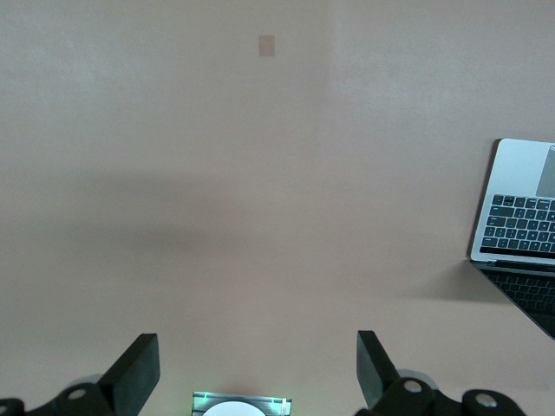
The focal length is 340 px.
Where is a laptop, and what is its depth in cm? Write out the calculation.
Pixel: (513, 242)
Endpoints: (512, 139), (512, 300)
Size in pixels = 300 − 139 = 161 px
Actual size ≈ 25.1 cm
Distance from the camera = focal length × actual size ÷ size in pixels = 340 × 25.1 ÷ 161 = 53.0 cm
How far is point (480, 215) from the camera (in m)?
0.563
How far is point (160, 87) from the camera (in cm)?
51.9
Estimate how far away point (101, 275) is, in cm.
59.7
